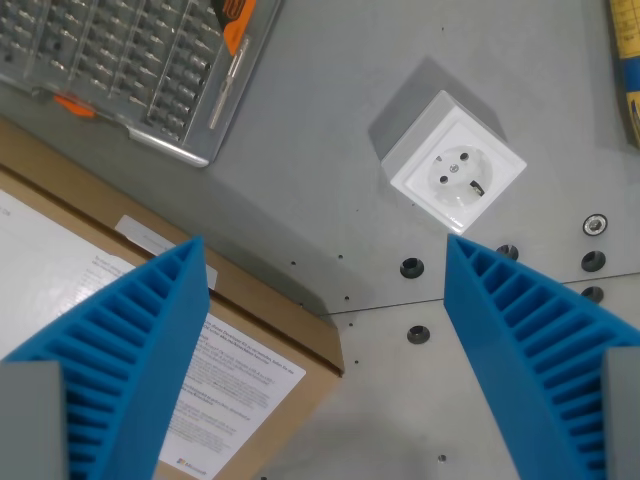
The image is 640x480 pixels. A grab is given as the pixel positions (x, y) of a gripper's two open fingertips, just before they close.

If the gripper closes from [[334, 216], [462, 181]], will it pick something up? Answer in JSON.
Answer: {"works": false, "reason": "finger_hits_object"}

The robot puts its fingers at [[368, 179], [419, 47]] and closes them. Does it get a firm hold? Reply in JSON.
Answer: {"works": false, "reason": "slips"}

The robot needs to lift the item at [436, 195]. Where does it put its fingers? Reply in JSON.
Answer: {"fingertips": [[384, 186], [513, 131]]}

